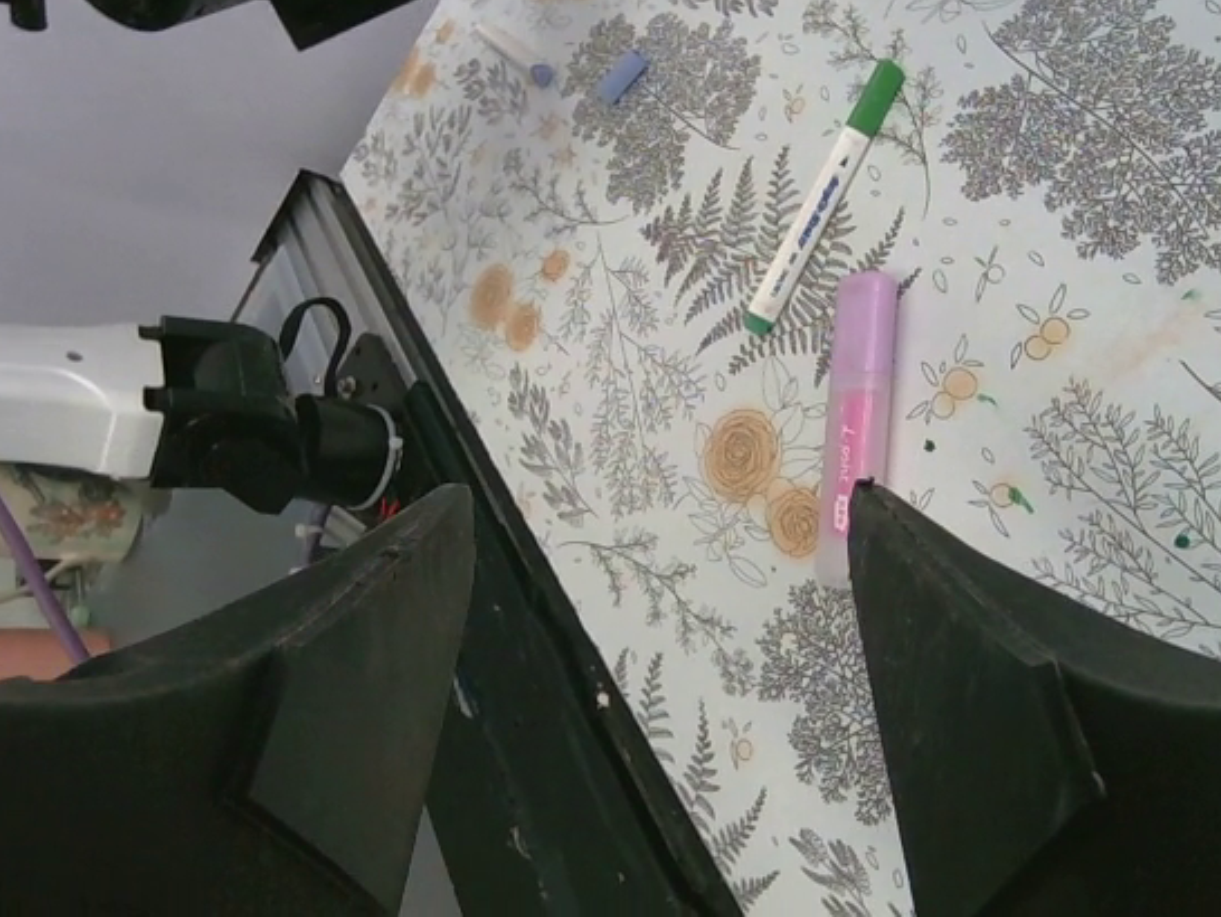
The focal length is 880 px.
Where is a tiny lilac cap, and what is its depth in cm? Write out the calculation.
Location: (864, 329)
Endpoints: (861, 372), (869, 274)
Size in pixels = √((869 - 861)² + (372 - 274)²) = 98 px
Actual size ≈ 3.7 cm
Distance = focal length · actual size / size in pixels = 880 · 3.7 / 98 = 33.2 cm
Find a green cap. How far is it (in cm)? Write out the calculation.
Location: (875, 101)
Endpoints: (860, 130), (896, 62)
Size in pixels = √((896 - 860)² + (130 - 62)²) = 77 px
Actual size ≈ 3.0 cm
Distance = focal length · actual size / size in pixels = 880 · 3.0 / 77 = 34.3 cm
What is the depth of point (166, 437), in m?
0.42
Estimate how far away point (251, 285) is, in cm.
76.5
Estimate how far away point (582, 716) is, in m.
0.40
